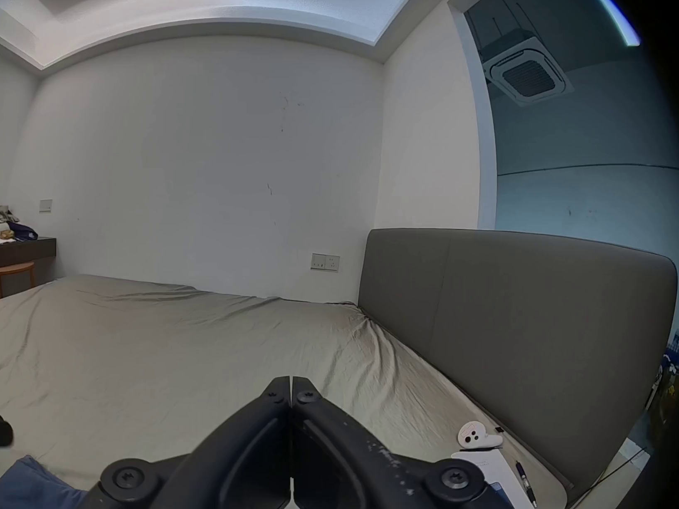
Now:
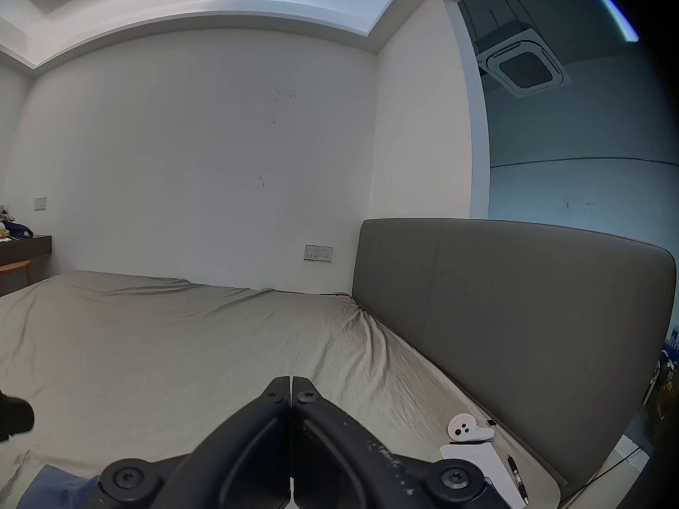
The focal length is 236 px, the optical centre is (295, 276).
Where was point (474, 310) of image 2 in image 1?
[483, 320]
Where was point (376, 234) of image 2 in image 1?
[384, 244]
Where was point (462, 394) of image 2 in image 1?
[470, 403]
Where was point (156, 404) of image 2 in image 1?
[167, 414]
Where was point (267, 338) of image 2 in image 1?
[277, 347]
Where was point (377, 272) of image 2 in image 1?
[384, 282]
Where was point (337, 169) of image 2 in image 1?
[345, 178]
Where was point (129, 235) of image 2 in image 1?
[135, 240]
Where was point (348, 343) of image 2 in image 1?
[357, 352]
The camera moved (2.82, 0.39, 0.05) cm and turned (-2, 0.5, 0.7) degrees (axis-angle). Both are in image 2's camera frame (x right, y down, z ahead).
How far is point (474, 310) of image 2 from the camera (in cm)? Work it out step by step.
Match in image 1: (483, 320)
Lens distortion: too large to triangulate
Estimated depth ≈ 53.8 cm
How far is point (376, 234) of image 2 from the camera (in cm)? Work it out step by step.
Match in image 1: (384, 244)
Lens distortion: small
With the camera's turn undone = (384, 244) rotated by (2, -0.5, -0.7) degrees = (382, 235)
Shift in x = 382 - 376 = 6 px, too small to triangulate
Estimated depth ≈ 119.1 cm
